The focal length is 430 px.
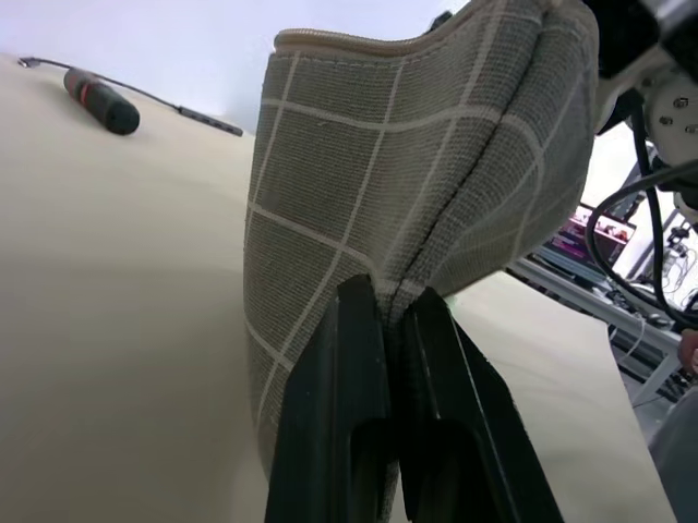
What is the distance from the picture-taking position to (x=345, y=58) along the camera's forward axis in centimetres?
12.3

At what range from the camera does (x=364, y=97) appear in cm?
11.9

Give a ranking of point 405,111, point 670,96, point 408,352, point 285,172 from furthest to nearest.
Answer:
1. point 670,96
2. point 285,172
3. point 405,111
4. point 408,352

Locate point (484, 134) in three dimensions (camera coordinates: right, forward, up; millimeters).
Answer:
(26, 79, 24)

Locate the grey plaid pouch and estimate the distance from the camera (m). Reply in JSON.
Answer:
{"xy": [416, 185], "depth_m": 0.084}

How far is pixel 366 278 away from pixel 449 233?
0.018 metres

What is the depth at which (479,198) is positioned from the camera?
0.259 ft

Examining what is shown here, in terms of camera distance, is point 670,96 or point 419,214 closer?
point 419,214

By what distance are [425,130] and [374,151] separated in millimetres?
26

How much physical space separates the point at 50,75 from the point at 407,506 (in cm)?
53.9

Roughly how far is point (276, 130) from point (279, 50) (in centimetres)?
3.1

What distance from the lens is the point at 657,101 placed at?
213 millimetres

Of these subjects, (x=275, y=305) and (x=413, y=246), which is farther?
(x=275, y=305)

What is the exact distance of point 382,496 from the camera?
6.4cm

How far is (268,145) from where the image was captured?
145 millimetres

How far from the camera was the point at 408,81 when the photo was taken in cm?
10.6

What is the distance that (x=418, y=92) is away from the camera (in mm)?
101

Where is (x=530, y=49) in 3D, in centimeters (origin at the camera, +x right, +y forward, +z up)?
(3.6, 8.1, 4.1)
